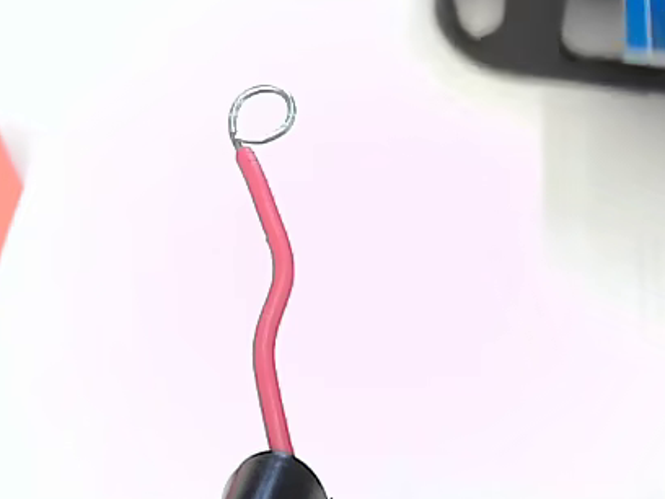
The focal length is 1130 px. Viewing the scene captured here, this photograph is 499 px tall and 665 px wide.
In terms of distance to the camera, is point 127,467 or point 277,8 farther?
point 277,8

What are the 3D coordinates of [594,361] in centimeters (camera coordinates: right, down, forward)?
(7.3, 3.2, 31.0)

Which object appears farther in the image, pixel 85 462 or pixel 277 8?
pixel 277 8

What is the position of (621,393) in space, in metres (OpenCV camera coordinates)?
(0.080, 0.040, 0.305)

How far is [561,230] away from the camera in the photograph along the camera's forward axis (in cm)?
33.3

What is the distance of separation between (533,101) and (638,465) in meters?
0.126

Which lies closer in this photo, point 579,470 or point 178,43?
point 579,470

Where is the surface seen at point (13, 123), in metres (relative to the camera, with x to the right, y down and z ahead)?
(-0.111, -0.043, 0.370)

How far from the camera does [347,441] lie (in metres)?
0.303

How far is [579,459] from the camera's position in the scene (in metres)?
0.296

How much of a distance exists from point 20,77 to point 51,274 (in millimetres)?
84

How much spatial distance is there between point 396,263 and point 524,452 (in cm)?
6.9

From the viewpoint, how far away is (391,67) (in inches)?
14.51

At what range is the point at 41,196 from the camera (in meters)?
0.353

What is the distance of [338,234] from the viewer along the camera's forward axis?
338 millimetres

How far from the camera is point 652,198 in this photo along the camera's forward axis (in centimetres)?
33.7

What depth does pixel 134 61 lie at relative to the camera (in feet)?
1.245

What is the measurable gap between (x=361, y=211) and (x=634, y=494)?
119 mm

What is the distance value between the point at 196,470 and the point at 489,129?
141 millimetres

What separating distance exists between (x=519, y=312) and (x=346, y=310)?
50 millimetres

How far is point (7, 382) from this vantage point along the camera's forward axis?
320 mm
